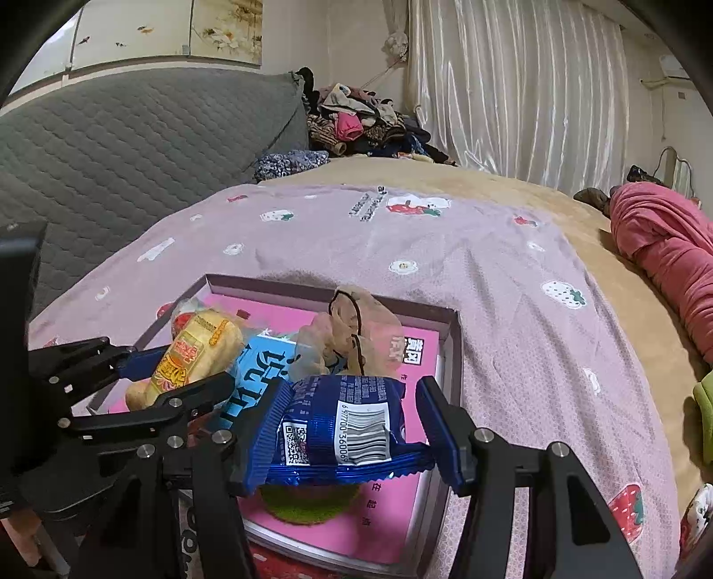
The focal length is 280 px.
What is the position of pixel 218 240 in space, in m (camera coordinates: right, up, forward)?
(-0.248, 0.130, 0.446)

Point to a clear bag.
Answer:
[356,330]

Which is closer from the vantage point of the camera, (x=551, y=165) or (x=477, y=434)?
(x=477, y=434)

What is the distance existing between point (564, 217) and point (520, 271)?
57.1 centimetres

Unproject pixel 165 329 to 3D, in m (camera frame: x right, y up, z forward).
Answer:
(-0.215, -0.020, 0.258)

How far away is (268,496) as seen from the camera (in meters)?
0.134

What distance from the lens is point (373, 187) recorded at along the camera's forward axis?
681 mm

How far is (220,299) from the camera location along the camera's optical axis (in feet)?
1.043

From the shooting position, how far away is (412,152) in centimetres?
152.4

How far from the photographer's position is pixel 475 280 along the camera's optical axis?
317 millimetres

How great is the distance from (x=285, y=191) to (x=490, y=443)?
0.754 metres

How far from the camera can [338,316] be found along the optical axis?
0.216 metres

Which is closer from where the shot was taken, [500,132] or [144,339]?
[144,339]

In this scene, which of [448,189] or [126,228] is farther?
[448,189]

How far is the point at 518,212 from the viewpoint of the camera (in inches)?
22.42

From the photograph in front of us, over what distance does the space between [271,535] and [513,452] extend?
0.504ft

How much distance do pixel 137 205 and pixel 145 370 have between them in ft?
2.376

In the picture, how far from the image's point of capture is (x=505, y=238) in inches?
16.84

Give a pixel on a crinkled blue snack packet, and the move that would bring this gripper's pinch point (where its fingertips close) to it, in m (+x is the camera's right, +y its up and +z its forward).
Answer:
(338, 428), offset (-0.007, -0.009, -0.030)
